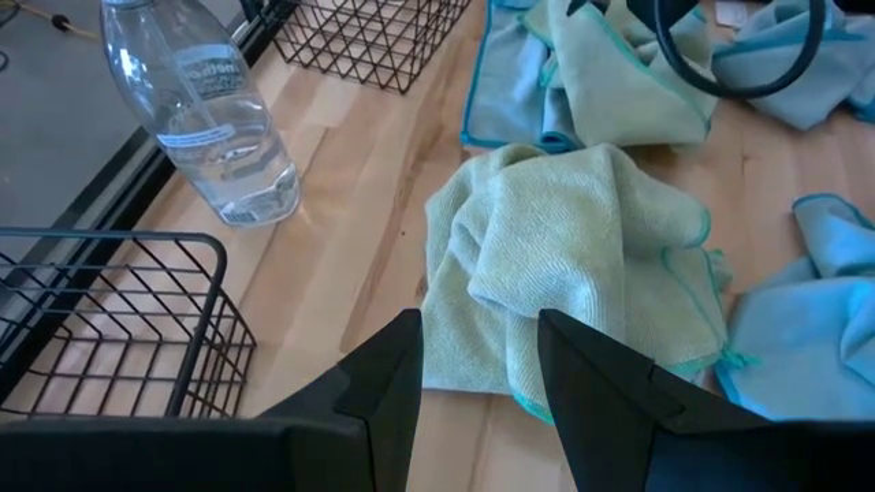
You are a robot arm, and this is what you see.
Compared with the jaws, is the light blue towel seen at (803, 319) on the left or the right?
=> The answer is right.
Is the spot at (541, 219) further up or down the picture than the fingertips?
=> The spot at (541, 219) is further up in the picture.
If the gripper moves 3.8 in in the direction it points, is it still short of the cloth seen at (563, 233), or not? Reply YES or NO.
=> YES
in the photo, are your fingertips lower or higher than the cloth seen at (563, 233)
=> The fingertips are lower in the photo.
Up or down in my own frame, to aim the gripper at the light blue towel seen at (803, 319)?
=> It's down in the gripper's frame.
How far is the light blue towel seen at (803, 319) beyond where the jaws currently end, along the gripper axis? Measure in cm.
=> It's 19.4 cm.
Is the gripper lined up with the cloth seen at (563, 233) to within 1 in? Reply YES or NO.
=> NO
